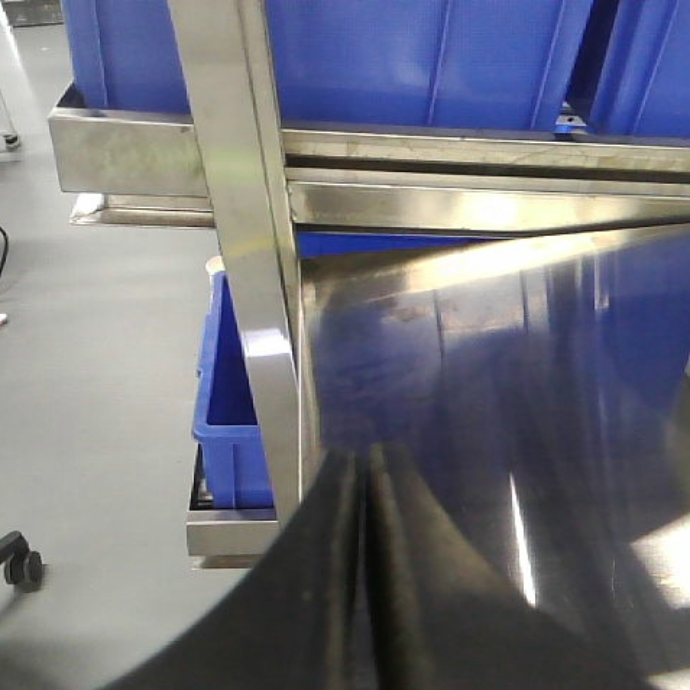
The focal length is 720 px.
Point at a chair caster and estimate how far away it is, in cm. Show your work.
Position in the image: (23, 570)
Edge pixels: (5, 571), (42, 571)
Size in the image = 42 - 5 = 37 px
True size ≈ 7.0 cm
Distance from the camera = focal length × true size / size in the image = 720 × 7.0 / 37 = 136.2 cm
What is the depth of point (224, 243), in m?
0.63
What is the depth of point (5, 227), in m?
2.43
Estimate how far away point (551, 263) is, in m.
0.61
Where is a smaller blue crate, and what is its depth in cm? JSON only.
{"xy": [226, 430], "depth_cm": 86.2}
